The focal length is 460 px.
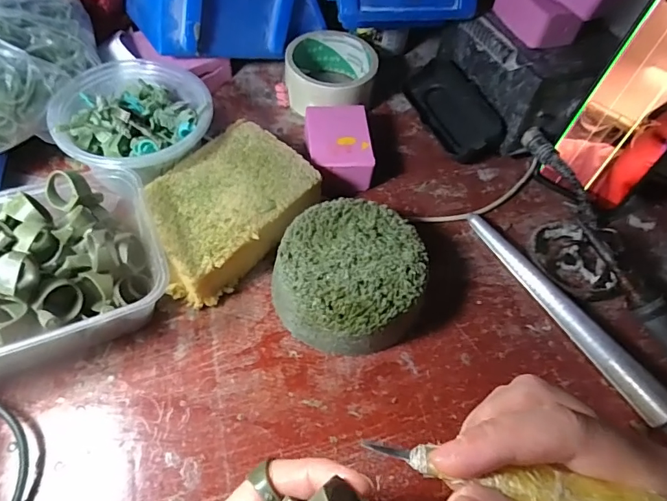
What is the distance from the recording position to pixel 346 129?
0.388m

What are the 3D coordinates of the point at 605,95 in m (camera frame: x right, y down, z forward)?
(0.210, -0.120, 0.365)

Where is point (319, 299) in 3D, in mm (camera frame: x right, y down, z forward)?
(-9, 31, 293)

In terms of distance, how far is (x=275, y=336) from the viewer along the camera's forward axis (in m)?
0.321

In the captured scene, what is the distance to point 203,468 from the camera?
27.2 cm

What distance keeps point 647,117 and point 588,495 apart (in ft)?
1.016

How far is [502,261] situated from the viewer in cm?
37.0

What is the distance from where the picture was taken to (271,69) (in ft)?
1.588

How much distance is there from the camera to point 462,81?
0.439 meters

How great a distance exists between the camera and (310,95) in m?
0.423

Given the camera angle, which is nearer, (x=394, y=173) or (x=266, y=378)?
(x=266, y=378)

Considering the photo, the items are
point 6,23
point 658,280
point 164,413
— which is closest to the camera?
point 164,413

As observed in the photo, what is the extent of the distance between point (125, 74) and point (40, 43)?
66 millimetres

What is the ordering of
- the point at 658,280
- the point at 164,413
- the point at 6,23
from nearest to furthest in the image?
the point at 164,413 → the point at 6,23 → the point at 658,280

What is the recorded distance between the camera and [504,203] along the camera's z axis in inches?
15.90

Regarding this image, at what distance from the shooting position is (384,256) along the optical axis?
0.312 m

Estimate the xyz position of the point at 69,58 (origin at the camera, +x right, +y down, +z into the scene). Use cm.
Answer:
(-20.5, -14.8, 34.7)

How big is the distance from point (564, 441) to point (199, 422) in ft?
0.685

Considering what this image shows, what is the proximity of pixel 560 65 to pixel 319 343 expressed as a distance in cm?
28.4

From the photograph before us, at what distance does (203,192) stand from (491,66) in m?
0.269

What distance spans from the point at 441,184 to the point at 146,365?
11.01 inches

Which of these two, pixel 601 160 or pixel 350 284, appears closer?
pixel 350 284

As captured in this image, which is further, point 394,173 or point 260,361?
point 394,173
